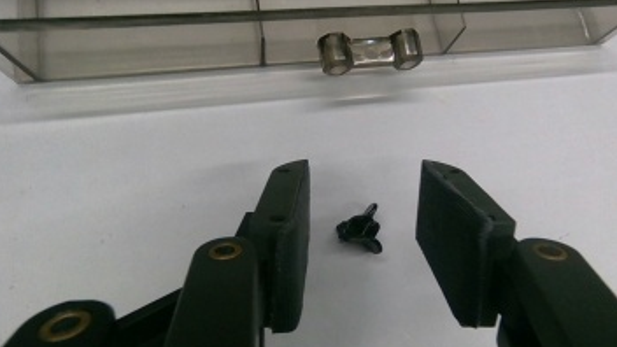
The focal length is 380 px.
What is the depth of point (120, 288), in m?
0.11
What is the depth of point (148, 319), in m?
0.06
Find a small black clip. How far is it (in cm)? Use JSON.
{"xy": [358, 232], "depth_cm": 12.2}
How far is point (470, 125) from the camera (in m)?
0.15
